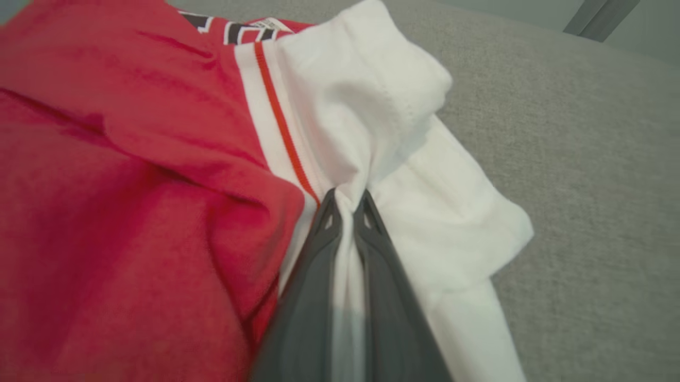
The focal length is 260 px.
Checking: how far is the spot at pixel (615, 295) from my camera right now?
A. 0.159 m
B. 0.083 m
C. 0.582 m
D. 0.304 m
B.
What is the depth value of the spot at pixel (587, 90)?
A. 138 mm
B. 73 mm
A.
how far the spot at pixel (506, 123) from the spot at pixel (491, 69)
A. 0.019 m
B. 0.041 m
B.
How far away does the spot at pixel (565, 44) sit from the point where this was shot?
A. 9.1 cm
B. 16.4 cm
B.
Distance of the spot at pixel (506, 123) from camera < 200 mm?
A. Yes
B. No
A.
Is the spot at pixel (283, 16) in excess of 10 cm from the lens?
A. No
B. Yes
B.
